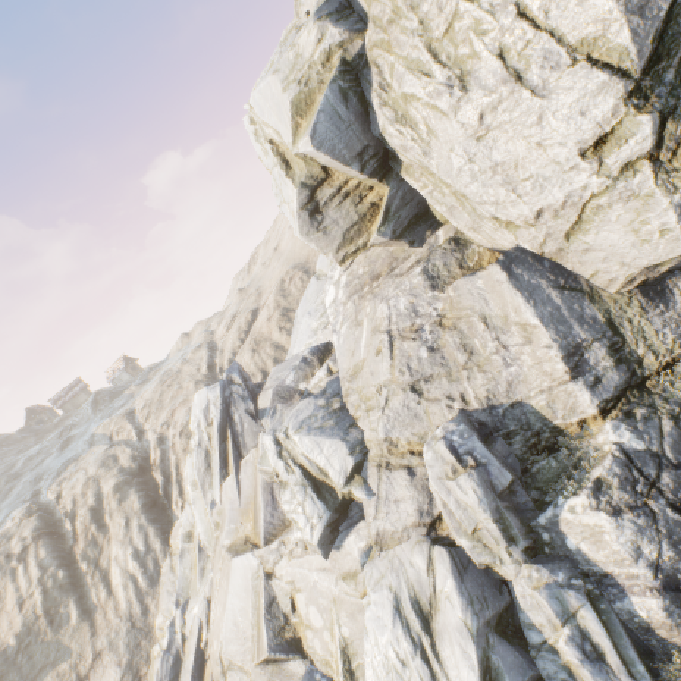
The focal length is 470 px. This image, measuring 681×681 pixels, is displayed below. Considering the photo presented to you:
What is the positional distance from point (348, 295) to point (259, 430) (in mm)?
7861

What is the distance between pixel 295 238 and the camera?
52.3 m

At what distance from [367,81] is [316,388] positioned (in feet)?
40.4

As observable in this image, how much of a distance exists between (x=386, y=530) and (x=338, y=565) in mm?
2910

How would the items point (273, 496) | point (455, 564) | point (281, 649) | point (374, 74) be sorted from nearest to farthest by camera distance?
point (455, 564) → point (374, 74) → point (281, 649) → point (273, 496)

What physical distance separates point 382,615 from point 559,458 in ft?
23.7

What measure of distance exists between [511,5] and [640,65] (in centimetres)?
334

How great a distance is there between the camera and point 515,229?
14003 mm

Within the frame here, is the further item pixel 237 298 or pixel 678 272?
pixel 237 298

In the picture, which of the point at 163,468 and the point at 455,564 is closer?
the point at 455,564

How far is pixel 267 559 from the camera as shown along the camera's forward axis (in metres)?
19.8

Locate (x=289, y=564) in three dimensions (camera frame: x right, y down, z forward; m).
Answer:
(-2.01, 8.91, 18.94)

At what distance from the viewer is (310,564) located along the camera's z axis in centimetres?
1824

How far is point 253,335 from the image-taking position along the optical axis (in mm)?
40862

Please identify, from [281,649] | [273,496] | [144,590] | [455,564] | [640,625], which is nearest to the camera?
[640,625]

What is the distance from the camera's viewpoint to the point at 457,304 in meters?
15.7

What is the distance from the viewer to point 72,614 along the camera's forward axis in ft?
96.0

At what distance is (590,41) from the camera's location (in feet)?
32.9

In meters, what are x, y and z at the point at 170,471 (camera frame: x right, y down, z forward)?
(-12.51, 9.67, 35.00)

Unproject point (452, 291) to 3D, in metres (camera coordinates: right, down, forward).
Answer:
(3.80, -1.68, 15.83)

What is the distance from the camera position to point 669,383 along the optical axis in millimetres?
12038

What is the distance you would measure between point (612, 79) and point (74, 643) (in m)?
36.1

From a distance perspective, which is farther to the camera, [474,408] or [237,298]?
[237,298]
